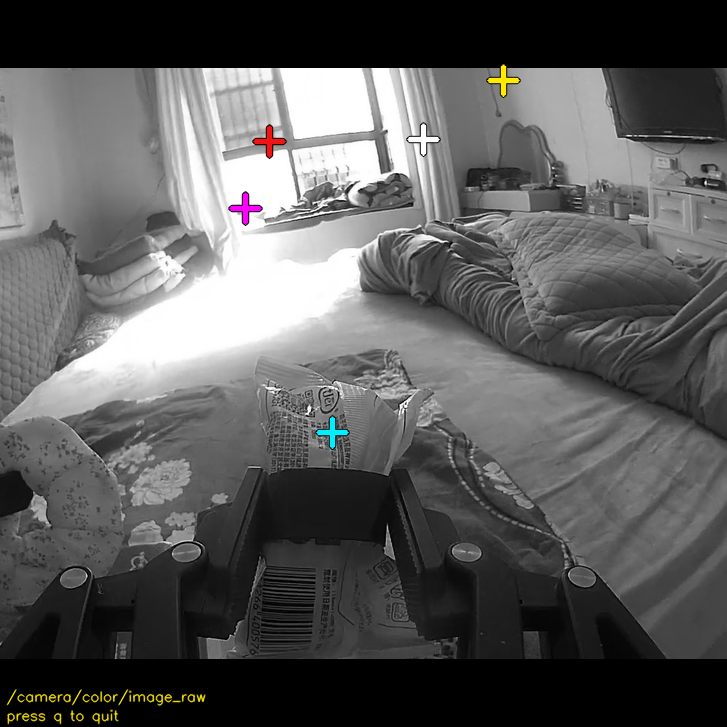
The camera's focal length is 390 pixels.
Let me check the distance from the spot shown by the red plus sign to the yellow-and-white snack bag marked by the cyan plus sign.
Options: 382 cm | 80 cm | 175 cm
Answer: 382 cm
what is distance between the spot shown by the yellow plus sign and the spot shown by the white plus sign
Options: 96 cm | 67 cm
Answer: 96 cm
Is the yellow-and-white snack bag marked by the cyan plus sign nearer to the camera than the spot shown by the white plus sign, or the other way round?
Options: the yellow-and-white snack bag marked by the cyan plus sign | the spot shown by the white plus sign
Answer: the yellow-and-white snack bag marked by the cyan plus sign
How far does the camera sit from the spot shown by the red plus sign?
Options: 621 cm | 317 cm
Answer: 317 cm
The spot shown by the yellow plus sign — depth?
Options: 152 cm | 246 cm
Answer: 246 cm
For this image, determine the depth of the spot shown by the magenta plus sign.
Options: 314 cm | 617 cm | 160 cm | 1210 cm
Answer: 314 cm
